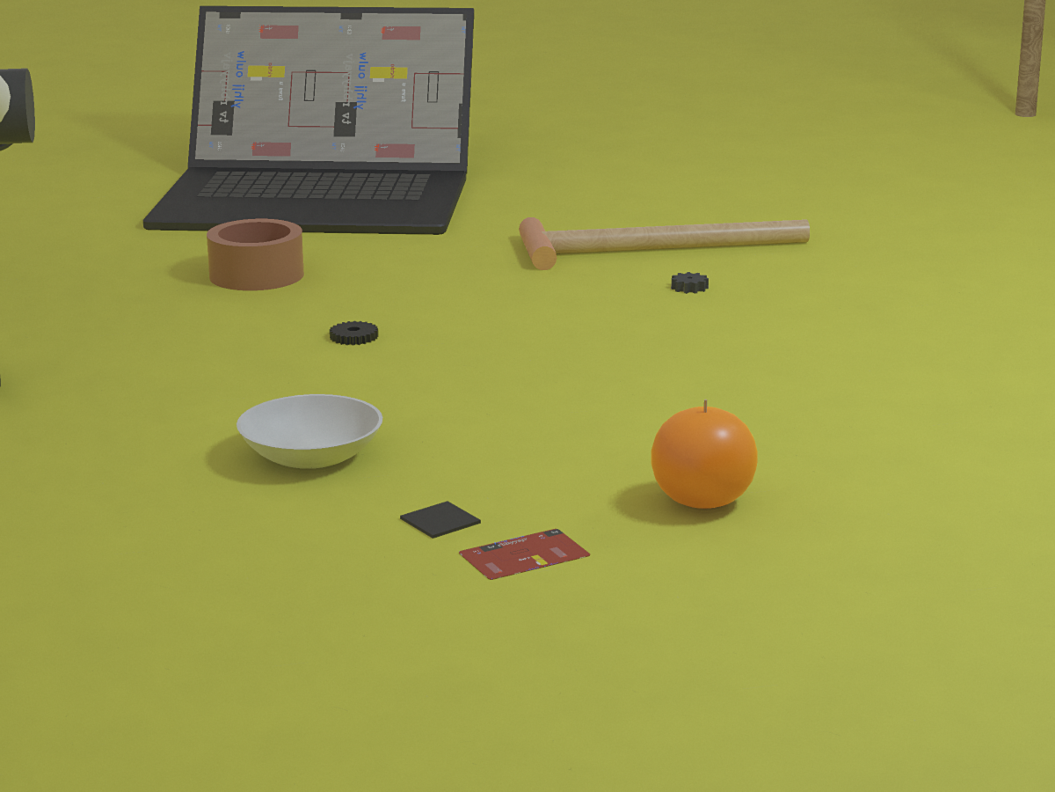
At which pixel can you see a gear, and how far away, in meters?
[689,282], 2.113 meters

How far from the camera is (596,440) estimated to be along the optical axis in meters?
1.752

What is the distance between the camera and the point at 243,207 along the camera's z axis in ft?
7.797

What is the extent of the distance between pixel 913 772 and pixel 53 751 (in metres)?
0.535

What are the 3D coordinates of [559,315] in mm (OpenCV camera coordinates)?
(32, -80, 2053)

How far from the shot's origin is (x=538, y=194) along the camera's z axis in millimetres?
2460

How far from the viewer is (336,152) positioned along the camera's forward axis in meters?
2.534

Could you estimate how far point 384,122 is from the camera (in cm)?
253.8

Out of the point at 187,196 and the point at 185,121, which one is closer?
the point at 187,196

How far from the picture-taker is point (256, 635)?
4.689 feet

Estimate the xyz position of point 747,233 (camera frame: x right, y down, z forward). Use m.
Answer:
(0.241, -0.178, 2.250)

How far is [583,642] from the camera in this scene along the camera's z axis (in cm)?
141.6

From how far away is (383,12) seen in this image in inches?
101.15

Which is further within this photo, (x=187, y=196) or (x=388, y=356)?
(x=187, y=196)

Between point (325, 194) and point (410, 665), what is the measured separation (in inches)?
44.54

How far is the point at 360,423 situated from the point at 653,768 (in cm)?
56.7

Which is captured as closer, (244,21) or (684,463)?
(684,463)

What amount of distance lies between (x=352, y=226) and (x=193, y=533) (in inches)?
31.08
